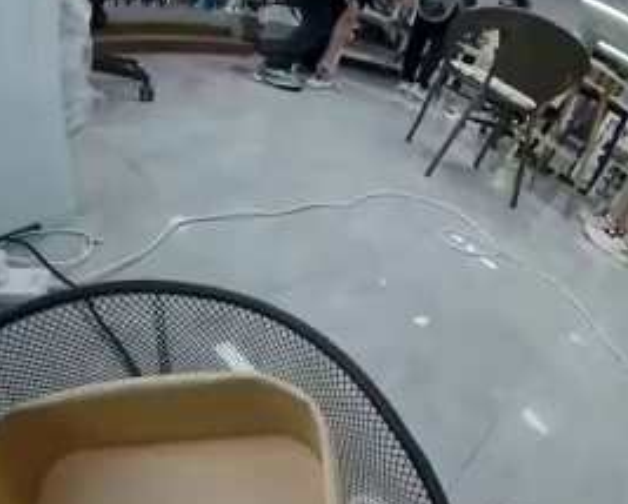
**Question:** Which is farther away in this picture, point (262, 184) or point (596, 436)? Answer in a sentence.
**Answer:** That would be point (262, 184).

**Question:** What's the z-distance of point (375, 231) from the camera, in centimetres? Roughly is fine. Tell me briefly.
**Answer:** About 89 centimetres.

**Question:** How far off is point (408, 71) from whoever took this picture, in centimetres? Roughly is fine. Tell me briefly.
**Answer:** Estimated at 324 centimetres.

**Question:** Please report the distance between the lens and point (417, 83). [centimetres] Roughly is fine. Answer in a sentence.
**Answer:** It's 325 centimetres away.

**Question:** Camera distance of point (271, 121), in centimetres? Roughly is fine. Tell me briefly.
**Answer:** Roughly 148 centimetres from the viewpoint.

**Question:** Point (97, 267) is how far from the camera, in centimetres? Roughly is fine. Answer in a sentence.
**Answer:** It's about 57 centimetres away.

**Question:** what is distance between point (596, 436) and point (262, 184)
[centimetres] Roughly is fine. Tell me briefly.
**Answer:** About 96 centimetres apart.

